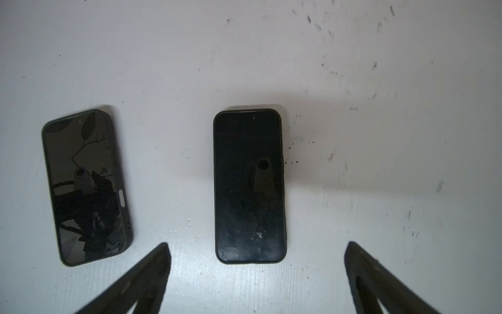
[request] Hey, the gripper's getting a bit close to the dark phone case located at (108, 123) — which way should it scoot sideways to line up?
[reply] left
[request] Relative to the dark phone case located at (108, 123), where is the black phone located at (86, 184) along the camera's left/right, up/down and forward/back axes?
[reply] left by 1.7cm, down by 6.3cm, back by 0.8cm
